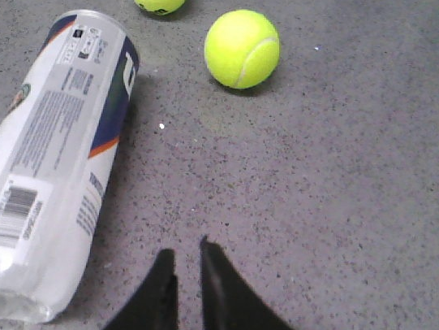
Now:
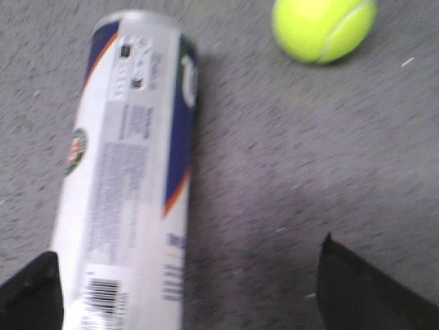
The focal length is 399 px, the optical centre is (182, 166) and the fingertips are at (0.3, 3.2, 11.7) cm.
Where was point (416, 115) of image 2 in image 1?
[308, 136]
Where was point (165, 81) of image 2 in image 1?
[109, 61]
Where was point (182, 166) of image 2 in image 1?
[113, 131]
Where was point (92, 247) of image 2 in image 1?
[18, 162]
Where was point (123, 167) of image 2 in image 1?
[59, 109]
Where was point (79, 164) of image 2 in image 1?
[19, 106]
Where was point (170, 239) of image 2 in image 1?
[92, 179]
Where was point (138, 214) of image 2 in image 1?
[66, 146]
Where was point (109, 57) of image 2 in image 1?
[63, 35]
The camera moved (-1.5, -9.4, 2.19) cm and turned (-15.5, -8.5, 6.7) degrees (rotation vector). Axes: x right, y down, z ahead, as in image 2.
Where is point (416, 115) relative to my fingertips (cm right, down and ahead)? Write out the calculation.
Same point in image 1: (308, 136)
Lens distortion: small
Corrected for the turn = (308, 136) rotated by (15.5, 8.5, -6.7) degrees = (376, -4)
Parallax in y = -4 − 115 = -119 px
Pixels from centre = -4 − 166 = -170 px
Depth = (focal length × move down − pixels from centre × move ahead) / parallax = (399 × (-9.4) − (-170) × 2.19) / (-119) = (-3750.6 − (-372.3)) / (-119) = -3378.3 / (-119) = 28.4 cm
Right of the camera ≈ 16.5 cm
Down from the camera ≈ -3.5 cm
Offset = (right, down, depth) − fingertips = (16.5, -3.5, 28.4) − (0.3, 3.2, 11.7) = (16.2, -6.7, 16.7) cm
Between the fingers? no
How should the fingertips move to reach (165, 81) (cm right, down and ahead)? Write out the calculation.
Same point in image 1: (109, 61)
Lens distortion: small
Corrected for the turn = (109, 61) rotated by (15.5, 8.5, -6.7) degrees = (145, -56)
Parallax in y = -56 − 81 = -137 px
Pixels from centre = -56 − 166 = -222 px
Depth = (focal length × move down − pixels from centre × move ahead) / parallax = (399 × (-9.4) − (-222) × 2.19) / (-137) = (-3750.6 − (-486.18)) / (-137) = -3264.42 / (-137) = 23.8 cm
Right of the camera = (x − centre x) × depth / focal length = (165 − 182) × 23.8 / 399 = -1.0 cm
Down from the camera = (y − centre y) × depth / focal length = (81 − 166) × 23.8 / 399 = -5.1 cm
Offset = (right, down, depth) − fingertips = (-1.0, -5.1, 23.8) − (0.3, 3.2, 11.7) = (-1.3, -8.3, 12.1) cm
Between the fingers? no
